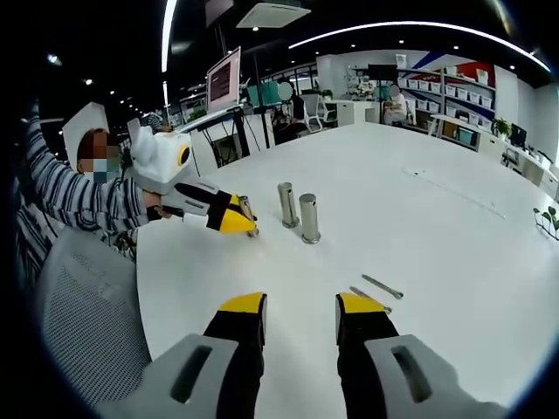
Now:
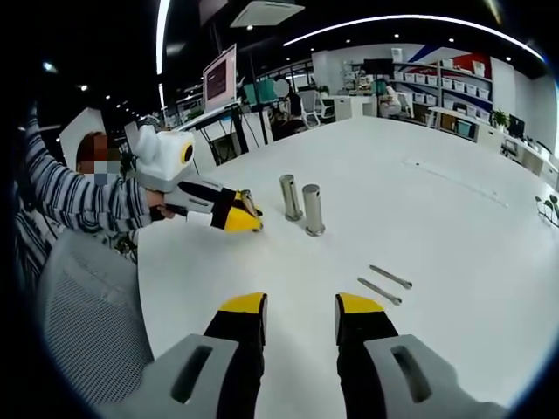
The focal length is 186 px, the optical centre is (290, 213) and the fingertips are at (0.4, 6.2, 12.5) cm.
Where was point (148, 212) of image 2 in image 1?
[145, 212]
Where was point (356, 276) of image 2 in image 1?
[349, 284]
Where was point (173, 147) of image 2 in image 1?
[170, 150]
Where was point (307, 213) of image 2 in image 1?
[303, 221]
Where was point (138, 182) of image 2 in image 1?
[135, 182]
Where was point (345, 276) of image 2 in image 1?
[338, 283]
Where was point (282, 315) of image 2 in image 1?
[280, 318]
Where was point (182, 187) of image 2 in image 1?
[179, 188]
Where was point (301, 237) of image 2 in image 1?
[297, 244]
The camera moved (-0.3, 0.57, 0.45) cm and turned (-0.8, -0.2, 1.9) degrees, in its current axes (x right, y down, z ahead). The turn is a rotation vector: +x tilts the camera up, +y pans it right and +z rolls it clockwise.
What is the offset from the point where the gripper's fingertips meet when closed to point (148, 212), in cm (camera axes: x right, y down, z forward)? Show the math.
In image 1: (145, 212)
Lens distortion: too large to triangulate
Depth by eye ~ 19.3 cm
Right of the camera ~ -18.7 cm
Down from the camera ~ -0.2 cm
Offset = (right, down, depth) - fingertips = (-18.7, -0.2, 19.3) - (0.4, 6.2, 12.5) = (-19.1, -6.4, 6.8) cm
Between the fingers? no
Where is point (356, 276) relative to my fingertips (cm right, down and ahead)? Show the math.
In image 1: (349, 284)
Lens distortion: small
Without the rotation = (349, 284) rotated by (0.8, 0.2, -1.9) degrees = (352, 279)
Shift in x = 352 - 356 = -4 px, too small to triangulate
Depth by eye ~ 17.8 cm
Right of the camera ~ 7.0 cm
Down from the camera ~ 6.6 cm
Offset = (right, down, depth) - fingertips = (7.0, 6.6, 17.8) - (0.4, 6.2, 12.5) = (6.6, 0.4, 5.3) cm
Between the fingers? no
